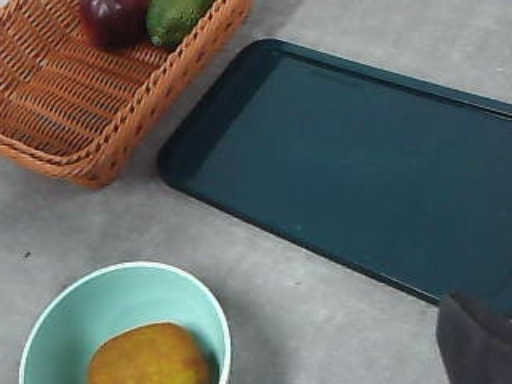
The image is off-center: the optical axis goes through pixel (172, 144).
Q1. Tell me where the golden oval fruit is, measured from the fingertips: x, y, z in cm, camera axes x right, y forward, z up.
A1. (-1.4, 27.4, -10.0)

